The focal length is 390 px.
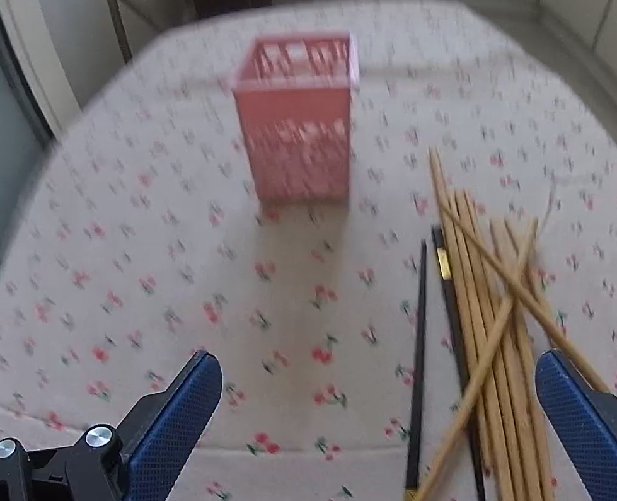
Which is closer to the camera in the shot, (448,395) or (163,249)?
(448,395)

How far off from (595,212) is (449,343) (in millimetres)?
181

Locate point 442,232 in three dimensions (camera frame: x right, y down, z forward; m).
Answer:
(0.093, -0.012, 0.258)

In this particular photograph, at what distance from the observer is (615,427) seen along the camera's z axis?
0.193 feet

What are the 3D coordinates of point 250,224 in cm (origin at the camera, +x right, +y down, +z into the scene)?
(-4.2, -1.9, 27.8)

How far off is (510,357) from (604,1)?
1075mm

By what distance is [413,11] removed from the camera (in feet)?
1.53

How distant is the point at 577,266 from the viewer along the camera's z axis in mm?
231

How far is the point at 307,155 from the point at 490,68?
282 millimetres

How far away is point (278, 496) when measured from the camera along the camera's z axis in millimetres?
177

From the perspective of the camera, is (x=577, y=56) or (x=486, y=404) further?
(x=577, y=56)

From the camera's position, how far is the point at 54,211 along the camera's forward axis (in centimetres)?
31.1

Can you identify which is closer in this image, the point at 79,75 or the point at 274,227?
the point at 274,227

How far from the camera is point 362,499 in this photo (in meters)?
0.17

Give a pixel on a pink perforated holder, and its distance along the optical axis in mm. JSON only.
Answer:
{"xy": [296, 120], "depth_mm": 224}

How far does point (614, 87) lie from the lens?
0.73 meters

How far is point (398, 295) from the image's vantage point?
0.775ft

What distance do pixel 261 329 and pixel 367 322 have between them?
0.212 feet
